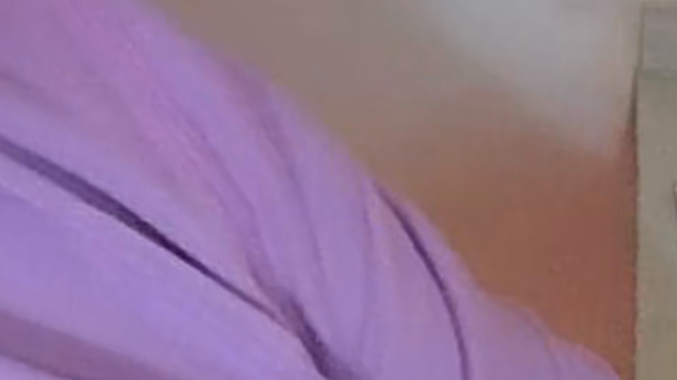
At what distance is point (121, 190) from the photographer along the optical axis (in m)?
0.201

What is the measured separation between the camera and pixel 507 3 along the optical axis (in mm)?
749

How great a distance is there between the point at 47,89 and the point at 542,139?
1.994 ft

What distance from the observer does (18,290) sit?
0.191 metres

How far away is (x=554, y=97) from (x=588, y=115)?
26mm

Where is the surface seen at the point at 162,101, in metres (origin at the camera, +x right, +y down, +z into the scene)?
(-0.031, -0.016, 0.210)

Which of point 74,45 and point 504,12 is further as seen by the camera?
point 504,12

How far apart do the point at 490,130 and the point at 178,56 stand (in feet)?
1.936

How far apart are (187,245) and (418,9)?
588 mm

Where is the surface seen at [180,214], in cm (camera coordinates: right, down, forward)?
(-2.7, 0.4, 20.6)

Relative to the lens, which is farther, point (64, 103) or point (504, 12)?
point (504, 12)

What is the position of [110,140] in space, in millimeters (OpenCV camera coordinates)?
(-38, -8, 202)

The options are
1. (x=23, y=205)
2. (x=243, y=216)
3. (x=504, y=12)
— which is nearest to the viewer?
(x=23, y=205)

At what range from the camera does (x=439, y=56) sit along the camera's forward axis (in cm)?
78.6

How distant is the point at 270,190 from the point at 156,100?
0.089 feet

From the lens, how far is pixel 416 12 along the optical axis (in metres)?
0.776

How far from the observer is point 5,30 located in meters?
0.204

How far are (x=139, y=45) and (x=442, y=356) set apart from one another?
100 millimetres

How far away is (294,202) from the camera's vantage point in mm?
225

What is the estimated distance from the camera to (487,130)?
2.604ft

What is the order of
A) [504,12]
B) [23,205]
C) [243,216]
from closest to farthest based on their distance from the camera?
[23,205] → [243,216] → [504,12]

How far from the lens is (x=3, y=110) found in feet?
0.636
